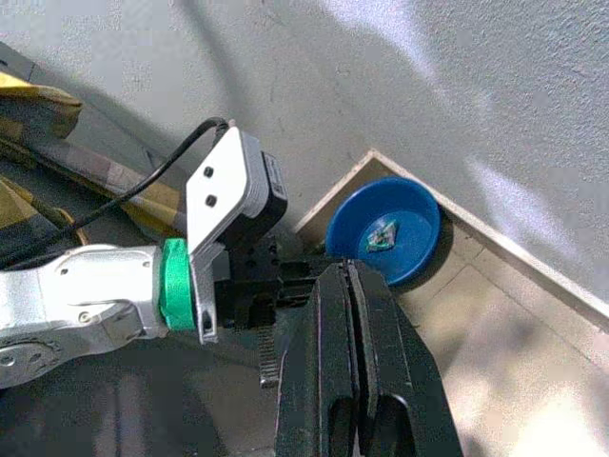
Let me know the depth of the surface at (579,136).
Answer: Approximately 30.6 centimetres.
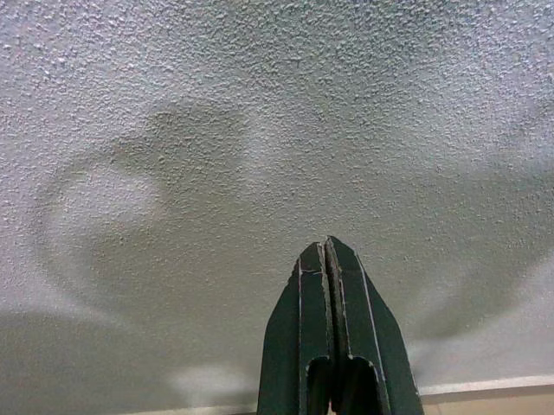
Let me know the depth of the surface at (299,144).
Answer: Approximately 21.3 centimetres.
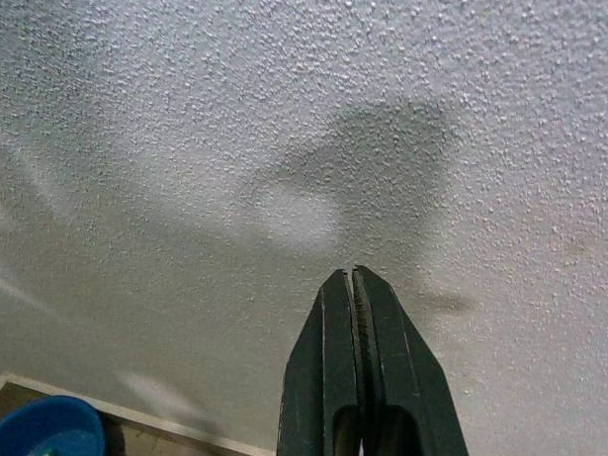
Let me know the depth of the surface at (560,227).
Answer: Approximately 18.9 centimetres.
